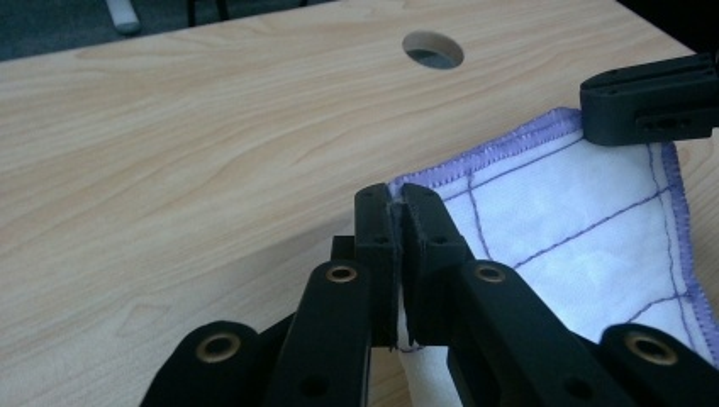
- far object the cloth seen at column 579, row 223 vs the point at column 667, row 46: the point at column 667, row 46
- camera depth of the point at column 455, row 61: 297 mm
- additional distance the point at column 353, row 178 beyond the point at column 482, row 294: 144 mm
